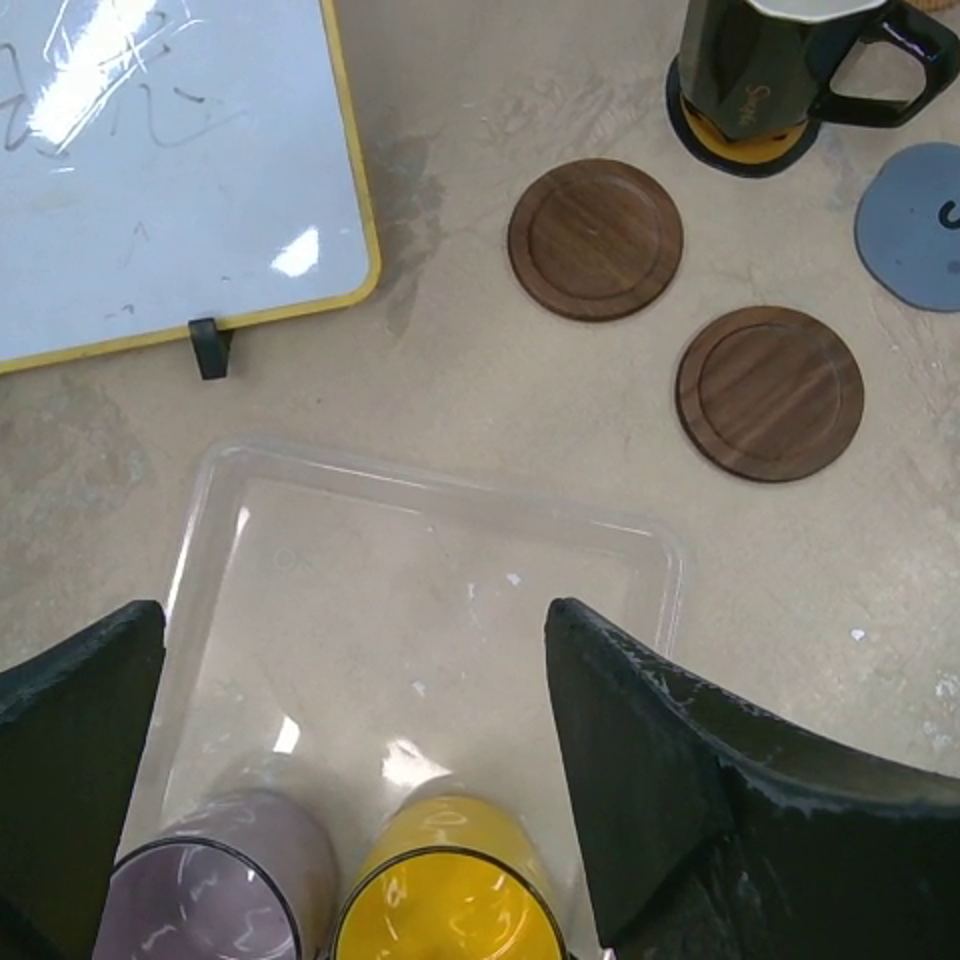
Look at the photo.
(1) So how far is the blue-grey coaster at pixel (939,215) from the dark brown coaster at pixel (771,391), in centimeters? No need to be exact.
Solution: They're about 13 centimeters apart.
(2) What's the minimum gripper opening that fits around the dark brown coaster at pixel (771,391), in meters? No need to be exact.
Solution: 0.09 meters wide.
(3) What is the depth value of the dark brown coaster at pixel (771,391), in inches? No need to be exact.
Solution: The dark brown coaster at pixel (771,391) sits about 15 inches away.
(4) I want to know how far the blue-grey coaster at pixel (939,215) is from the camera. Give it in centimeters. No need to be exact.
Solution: Maybe 39 centimeters.
